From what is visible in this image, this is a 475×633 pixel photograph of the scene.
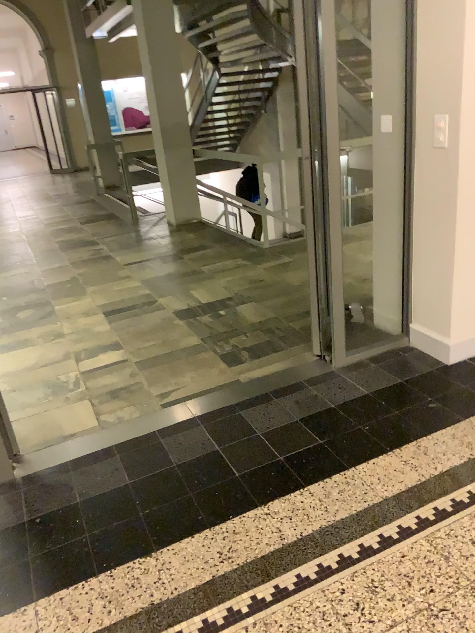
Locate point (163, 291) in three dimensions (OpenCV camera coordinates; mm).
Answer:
(-595, -145, 4266)

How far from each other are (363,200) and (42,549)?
125 inches

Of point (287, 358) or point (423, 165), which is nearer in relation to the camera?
point (423, 165)

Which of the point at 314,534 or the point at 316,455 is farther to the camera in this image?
the point at 316,455

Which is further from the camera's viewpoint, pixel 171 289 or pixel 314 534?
pixel 171 289

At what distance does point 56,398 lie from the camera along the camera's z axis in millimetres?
2812

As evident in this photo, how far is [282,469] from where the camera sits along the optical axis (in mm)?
2090

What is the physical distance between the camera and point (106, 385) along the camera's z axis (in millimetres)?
2883

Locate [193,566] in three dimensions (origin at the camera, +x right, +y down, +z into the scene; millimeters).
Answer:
(-142, 837, 1708)

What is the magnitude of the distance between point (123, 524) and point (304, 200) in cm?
171

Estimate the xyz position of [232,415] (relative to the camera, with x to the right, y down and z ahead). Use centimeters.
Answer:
(-2, 50, 249)

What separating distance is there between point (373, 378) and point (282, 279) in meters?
1.75

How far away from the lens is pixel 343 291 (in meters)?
3.36

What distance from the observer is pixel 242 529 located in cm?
183

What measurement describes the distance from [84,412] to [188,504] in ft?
3.02

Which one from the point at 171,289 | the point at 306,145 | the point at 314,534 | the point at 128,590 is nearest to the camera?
the point at 128,590

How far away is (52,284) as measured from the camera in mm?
4750

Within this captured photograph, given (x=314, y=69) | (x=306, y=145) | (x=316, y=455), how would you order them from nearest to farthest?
(x=316, y=455)
(x=314, y=69)
(x=306, y=145)

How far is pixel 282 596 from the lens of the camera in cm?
156

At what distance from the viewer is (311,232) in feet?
8.86

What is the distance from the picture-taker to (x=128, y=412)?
2.60m

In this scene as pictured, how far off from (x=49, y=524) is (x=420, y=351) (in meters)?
2.00

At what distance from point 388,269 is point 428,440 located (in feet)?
3.69
